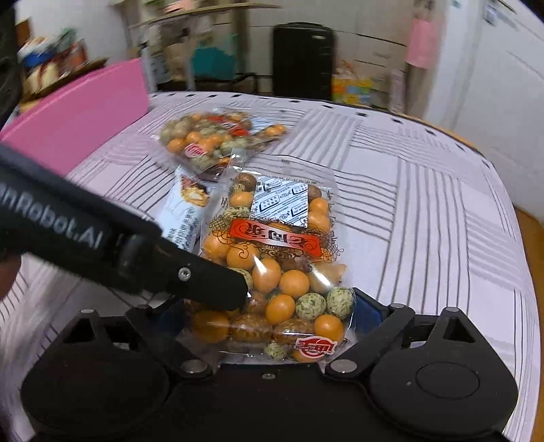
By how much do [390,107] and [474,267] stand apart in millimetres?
1583

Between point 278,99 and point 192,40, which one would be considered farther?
point 192,40

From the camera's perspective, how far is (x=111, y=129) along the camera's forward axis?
316 millimetres

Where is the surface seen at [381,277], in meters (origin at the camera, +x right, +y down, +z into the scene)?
(0.080, 0.029, 0.167)

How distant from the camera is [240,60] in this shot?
1364 millimetres

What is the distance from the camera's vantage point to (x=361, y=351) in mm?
63

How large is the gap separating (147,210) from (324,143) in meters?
0.216

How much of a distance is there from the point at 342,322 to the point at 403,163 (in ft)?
0.753

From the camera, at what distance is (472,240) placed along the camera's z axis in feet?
0.607

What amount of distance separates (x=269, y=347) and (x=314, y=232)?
0.068 metres

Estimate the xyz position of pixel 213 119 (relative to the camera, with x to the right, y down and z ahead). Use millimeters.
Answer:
(-64, -135, 263)

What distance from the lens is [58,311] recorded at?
15.0 cm

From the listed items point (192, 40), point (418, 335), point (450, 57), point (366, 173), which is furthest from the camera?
point (192, 40)

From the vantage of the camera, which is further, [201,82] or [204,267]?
[201,82]

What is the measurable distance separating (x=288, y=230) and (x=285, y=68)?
4.943ft

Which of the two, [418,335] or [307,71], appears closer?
[418,335]

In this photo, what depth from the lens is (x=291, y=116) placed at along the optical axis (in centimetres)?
35.1

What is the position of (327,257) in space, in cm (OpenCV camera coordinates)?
(3.2, 1.1, 13.5)

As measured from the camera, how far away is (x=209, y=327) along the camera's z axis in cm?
11.0

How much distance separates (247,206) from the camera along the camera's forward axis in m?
0.155

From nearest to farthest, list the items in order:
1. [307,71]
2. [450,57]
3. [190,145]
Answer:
[190,145], [450,57], [307,71]

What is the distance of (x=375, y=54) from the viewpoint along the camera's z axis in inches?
47.59

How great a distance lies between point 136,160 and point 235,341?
281mm
